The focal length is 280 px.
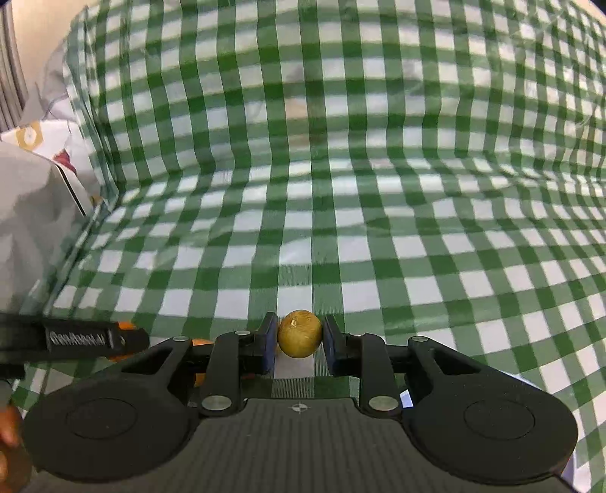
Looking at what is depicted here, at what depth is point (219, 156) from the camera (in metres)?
0.422

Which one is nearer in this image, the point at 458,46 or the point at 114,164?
the point at 458,46

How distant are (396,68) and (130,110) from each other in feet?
1.407

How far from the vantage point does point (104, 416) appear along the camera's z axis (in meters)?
0.042

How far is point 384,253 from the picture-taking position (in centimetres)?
28.3

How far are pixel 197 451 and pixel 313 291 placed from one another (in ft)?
0.735

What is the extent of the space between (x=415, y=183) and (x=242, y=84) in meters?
0.289

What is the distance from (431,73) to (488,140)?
15.6cm

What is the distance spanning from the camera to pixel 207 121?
39.3 centimetres

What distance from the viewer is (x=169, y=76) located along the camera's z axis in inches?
13.45

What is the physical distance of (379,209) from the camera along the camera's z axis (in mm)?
332

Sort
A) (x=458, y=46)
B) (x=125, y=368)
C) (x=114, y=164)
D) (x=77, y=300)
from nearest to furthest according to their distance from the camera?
(x=125, y=368) < (x=77, y=300) < (x=458, y=46) < (x=114, y=164)

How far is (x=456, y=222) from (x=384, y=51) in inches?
10.66

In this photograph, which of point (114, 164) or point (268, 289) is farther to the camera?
point (114, 164)

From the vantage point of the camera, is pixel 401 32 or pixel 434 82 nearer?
pixel 401 32

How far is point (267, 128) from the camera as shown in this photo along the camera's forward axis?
402mm

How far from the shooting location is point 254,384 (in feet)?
0.686

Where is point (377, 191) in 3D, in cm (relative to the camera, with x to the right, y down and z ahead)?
(10.1, -8.1, 35.5)

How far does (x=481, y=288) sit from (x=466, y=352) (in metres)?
0.073

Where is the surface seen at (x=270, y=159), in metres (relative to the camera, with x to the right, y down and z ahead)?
(-0.047, -0.148, 0.428)

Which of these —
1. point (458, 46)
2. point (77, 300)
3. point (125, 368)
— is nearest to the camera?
point (125, 368)

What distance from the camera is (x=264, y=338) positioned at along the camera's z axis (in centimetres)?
10.4

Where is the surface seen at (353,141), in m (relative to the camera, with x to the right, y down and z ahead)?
(0.082, -0.175, 0.413)
